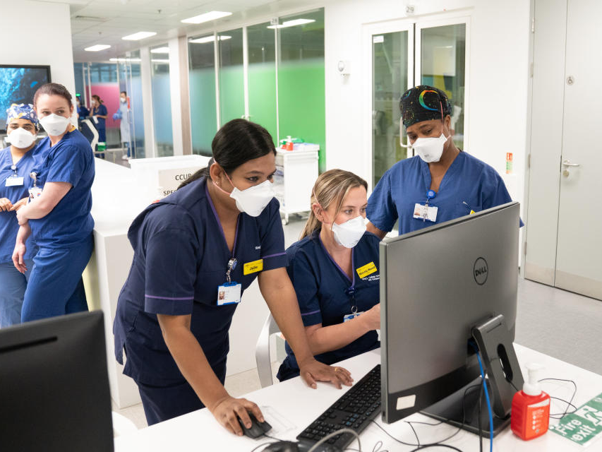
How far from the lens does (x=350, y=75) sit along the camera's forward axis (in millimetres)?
6470

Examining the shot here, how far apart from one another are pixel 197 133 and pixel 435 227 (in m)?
9.44

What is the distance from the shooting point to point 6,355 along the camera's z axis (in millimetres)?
735

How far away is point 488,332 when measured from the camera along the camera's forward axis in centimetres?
132

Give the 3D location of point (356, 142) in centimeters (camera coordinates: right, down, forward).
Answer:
(64, -98, 656)

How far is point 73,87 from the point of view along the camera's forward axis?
691 cm

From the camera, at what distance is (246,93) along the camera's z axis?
852 cm

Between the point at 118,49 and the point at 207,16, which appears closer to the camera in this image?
the point at 207,16

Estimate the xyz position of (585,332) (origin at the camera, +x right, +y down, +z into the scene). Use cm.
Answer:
(182, 69, 362)

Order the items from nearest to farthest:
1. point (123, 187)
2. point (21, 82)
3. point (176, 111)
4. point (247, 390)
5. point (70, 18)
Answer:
point (247, 390), point (123, 187), point (21, 82), point (70, 18), point (176, 111)

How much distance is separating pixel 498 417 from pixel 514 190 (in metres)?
3.66

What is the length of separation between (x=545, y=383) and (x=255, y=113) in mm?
7249

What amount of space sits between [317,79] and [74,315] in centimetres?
666

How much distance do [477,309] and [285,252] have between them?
0.68m

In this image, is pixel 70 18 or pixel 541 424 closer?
pixel 541 424

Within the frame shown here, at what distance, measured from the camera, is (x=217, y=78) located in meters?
9.26

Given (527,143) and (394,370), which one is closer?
(394,370)

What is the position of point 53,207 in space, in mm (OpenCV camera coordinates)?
(-1150, -84, 2593)

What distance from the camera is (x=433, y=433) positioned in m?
1.36

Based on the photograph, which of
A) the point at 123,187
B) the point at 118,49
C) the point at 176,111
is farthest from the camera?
the point at 118,49

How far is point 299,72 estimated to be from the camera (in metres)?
7.38

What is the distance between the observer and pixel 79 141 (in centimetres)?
265

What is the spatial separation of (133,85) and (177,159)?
10.2 meters
